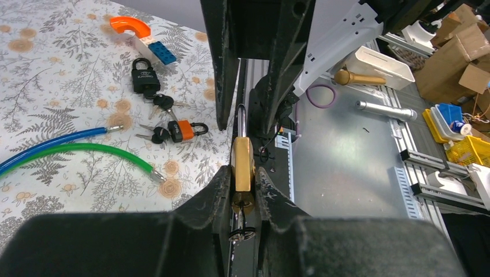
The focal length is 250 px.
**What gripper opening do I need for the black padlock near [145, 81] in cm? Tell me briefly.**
The black padlock near [145, 81] measures 5.5 centimetres across.

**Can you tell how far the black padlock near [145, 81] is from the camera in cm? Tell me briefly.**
The black padlock near [145, 81] sits 53.8 centimetres from the camera.

